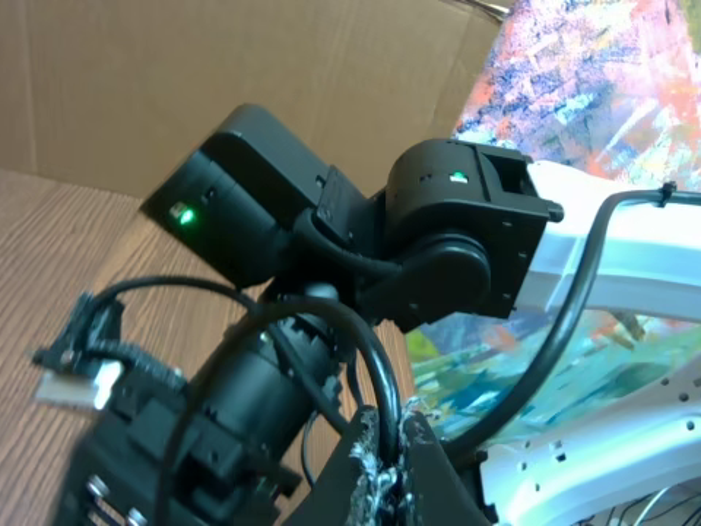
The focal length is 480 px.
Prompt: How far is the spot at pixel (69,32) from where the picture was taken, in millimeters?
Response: 652 millimeters.

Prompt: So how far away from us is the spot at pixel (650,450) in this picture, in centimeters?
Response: 27.6 centimeters.

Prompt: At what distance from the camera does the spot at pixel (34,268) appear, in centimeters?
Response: 62.7 centimeters.

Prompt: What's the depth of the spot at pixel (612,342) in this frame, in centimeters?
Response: 111.1 centimeters.

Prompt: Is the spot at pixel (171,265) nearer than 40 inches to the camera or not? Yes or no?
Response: Yes.

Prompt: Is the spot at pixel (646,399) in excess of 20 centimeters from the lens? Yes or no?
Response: Yes.

